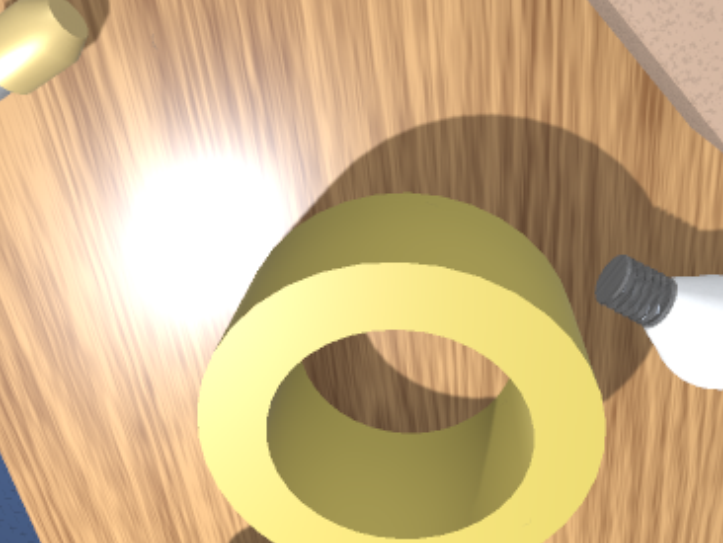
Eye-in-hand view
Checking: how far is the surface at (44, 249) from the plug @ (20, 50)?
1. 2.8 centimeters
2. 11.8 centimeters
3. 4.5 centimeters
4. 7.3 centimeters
4.

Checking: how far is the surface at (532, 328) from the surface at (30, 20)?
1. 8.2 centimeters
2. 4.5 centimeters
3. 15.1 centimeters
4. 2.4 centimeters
3.

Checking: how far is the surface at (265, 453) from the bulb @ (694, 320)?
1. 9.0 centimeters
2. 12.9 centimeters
2.

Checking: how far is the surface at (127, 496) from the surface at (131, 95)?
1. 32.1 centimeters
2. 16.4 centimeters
2.

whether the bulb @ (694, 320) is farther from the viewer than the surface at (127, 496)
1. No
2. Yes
1.

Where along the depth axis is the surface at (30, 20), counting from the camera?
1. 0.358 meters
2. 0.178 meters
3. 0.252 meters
2.

